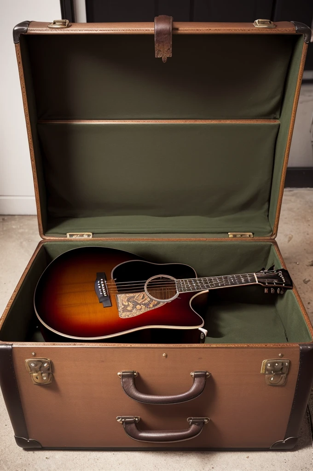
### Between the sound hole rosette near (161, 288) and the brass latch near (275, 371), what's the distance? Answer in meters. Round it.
0.6 meters

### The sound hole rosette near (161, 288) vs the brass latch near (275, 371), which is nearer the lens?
Closer: the brass latch

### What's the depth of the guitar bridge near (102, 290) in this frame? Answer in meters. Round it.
Somewhere near 2.3 meters.

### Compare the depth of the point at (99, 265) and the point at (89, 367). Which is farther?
I'd go with the point at (99, 265).

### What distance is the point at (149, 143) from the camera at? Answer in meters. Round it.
The camera is 2.4 meters from the point at (149, 143).

